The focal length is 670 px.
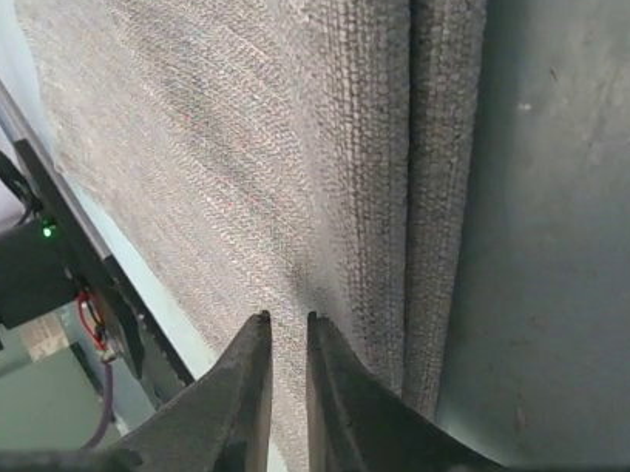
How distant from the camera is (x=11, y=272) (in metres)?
0.419

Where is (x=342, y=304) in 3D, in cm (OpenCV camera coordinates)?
(0.5, 1.3, 12.1)

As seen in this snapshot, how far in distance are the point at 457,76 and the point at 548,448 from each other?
0.057 meters

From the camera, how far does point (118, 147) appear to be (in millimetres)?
242

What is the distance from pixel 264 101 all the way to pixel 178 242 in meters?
0.109

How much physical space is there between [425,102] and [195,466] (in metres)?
0.051

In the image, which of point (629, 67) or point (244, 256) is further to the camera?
point (244, 256)

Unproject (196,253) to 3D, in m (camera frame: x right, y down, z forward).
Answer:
(-0.038, 0.006, 0.213)

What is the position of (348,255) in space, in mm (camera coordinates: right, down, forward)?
(5, 3, 108)

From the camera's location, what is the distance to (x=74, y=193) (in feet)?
1.383

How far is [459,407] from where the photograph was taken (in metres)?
0.118

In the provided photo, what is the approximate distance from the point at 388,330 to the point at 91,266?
334 mm

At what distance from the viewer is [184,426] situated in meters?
0.083

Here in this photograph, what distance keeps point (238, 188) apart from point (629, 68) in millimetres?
106

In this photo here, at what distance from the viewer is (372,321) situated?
0.111m

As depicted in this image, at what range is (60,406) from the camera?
0.874 m

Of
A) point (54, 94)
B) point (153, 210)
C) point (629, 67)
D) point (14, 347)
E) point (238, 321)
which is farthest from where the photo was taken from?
point (14, 347)

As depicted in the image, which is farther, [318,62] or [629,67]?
[318,62]

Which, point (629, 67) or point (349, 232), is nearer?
point (629, 67)

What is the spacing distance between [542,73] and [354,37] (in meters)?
0.023

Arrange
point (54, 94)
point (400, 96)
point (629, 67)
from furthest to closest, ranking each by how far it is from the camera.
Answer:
1. point (54, 94)
2. point (400, 96)
3. point (629, 67)

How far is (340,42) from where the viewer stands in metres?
0.084

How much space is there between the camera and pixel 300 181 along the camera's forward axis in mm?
129
